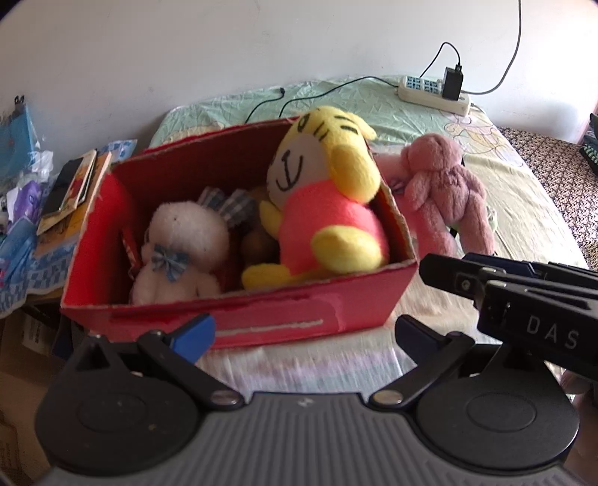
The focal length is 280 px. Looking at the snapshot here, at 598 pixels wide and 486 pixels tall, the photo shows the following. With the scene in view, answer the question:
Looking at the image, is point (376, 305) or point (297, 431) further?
point (376, 305)

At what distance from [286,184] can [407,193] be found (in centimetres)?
12.7

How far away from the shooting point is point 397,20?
1.537 feet

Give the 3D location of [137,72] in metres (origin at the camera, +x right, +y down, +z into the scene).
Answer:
(-0.415, -0.427, 0.477)

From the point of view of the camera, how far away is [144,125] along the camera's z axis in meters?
0.605

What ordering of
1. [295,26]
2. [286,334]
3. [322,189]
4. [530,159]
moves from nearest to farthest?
[322,189] < [286,334] < [295,26] < [530,159]

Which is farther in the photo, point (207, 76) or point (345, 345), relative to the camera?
point (207, 76)

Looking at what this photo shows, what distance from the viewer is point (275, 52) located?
52.5cm

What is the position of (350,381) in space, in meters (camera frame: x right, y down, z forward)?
(0.040, 0.130, 0.249)

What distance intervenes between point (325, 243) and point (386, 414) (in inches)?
4.53

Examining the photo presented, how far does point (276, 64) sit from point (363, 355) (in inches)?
24.71

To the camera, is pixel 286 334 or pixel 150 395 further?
pixel 286 334

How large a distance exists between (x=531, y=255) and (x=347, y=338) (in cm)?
29.8

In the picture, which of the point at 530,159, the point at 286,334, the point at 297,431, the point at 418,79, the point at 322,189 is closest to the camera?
the point at 297,431

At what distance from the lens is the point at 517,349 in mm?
70

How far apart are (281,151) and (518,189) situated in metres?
0.414

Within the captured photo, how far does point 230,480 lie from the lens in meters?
0.035

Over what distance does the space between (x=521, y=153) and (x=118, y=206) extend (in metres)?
0.973

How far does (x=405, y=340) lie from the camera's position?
0.117 meters

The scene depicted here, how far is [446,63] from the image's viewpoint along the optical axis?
0.567m

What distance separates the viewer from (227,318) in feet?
0.629

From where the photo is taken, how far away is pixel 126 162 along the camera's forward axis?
0.261m

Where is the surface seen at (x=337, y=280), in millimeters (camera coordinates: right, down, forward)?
(17, 20, 172)
